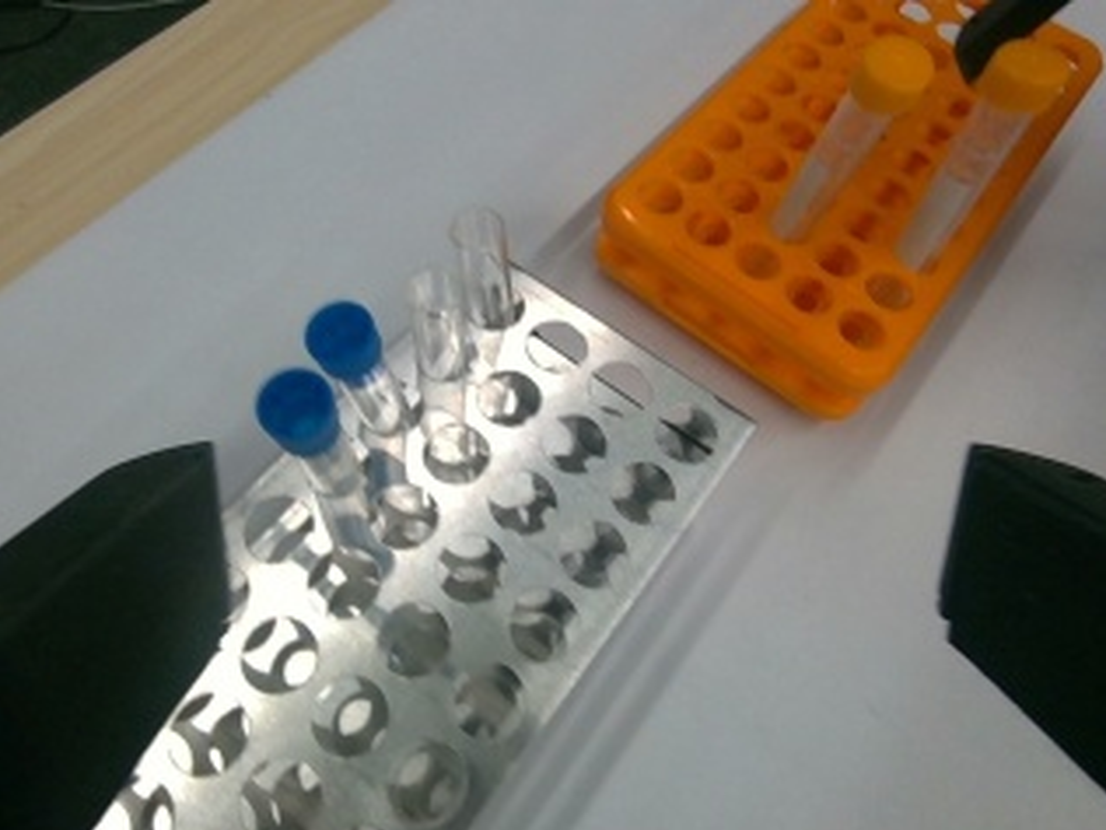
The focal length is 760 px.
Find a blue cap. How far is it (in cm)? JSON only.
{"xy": [295, 407], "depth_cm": 15.9}
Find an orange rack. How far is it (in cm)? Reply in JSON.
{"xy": [810, 306], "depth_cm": 28.6}
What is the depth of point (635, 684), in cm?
26.0
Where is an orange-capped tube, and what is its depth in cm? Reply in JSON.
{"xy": [894, 71], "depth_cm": 21.1}
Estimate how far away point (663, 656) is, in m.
0.27
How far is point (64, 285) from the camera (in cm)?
31.6
